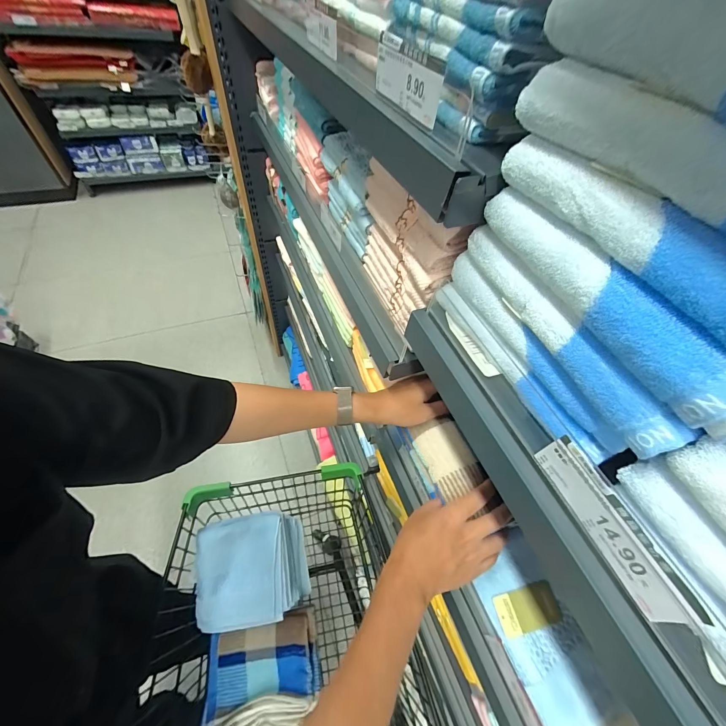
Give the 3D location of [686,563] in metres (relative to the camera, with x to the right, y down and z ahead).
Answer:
(0.169, 0.105, 0.168)

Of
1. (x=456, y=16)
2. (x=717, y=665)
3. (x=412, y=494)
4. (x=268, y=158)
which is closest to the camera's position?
(x=717, y=665)

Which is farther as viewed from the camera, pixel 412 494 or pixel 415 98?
pixel 412 494

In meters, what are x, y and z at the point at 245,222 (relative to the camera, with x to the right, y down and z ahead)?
(-0.452, -0.538, 1.228)

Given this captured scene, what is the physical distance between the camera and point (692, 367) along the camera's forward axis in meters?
0.143

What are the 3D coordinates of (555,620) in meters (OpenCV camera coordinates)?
(0.224, 0.299, 0.373)

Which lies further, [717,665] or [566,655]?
[566,655]

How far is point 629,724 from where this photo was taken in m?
0.326

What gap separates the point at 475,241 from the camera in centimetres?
25.4

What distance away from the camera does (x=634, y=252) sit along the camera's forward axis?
0.154m

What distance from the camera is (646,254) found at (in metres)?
0.150

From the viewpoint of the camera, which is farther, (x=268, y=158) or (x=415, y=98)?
(x=268, y=158)

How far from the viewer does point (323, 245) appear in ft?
1.898

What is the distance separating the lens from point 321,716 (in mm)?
246

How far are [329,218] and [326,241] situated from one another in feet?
0.141

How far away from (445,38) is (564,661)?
0.603 metres

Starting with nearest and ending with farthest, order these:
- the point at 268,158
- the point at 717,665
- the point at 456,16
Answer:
the point at 717,665
the point at 456,16
the point at 268,158

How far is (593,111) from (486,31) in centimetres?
10.4

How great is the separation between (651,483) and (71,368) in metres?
0.425

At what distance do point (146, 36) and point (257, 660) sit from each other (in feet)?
9.900

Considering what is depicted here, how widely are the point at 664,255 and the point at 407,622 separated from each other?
34.2cm

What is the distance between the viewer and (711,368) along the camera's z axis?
0.460ft

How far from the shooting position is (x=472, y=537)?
35.0 cm
